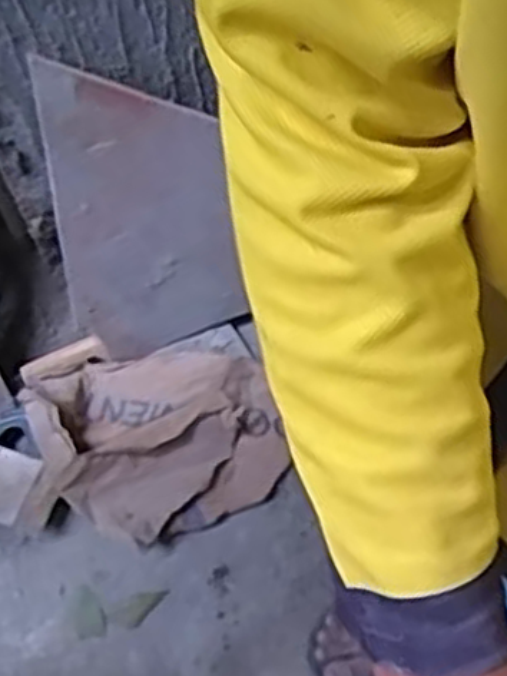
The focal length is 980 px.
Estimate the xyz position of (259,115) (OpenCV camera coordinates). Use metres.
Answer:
(0.002, -0.068, 0.295)

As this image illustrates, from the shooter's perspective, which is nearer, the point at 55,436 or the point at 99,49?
the point at 99,49

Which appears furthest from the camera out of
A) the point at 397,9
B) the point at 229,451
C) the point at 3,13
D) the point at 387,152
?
the point at 229,451

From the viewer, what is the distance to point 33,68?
91.3 centimetres

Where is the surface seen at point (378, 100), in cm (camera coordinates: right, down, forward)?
(3.7, -7.0, 28.4)

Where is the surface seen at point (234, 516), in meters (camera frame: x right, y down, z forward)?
(-0.024, 0.220, 1.225)

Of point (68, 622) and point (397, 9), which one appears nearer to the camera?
point (397, 9)

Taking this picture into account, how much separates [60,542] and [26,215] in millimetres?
400

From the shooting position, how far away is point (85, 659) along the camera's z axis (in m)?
1.18

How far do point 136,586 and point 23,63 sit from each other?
63.6cm

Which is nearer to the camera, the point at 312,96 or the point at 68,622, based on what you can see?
the point at 312,96

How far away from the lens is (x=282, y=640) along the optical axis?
1.17 meters

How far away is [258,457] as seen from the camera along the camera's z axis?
4.075 ft

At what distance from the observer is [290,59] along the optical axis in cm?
27.6

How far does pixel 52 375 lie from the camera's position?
125.2cm

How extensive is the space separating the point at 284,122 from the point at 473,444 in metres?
0.12

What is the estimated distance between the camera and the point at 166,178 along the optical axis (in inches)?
42.05

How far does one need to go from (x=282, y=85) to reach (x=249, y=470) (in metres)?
0.99

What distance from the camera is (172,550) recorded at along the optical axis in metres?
1.21

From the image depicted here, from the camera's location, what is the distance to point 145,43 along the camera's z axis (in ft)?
3.10

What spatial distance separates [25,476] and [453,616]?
96.8cm

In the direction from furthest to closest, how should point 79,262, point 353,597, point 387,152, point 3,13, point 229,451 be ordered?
point 229,451 > point 79,262 > point 3,13 > point 353,597 > point 387,152

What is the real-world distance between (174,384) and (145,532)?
18.1cm
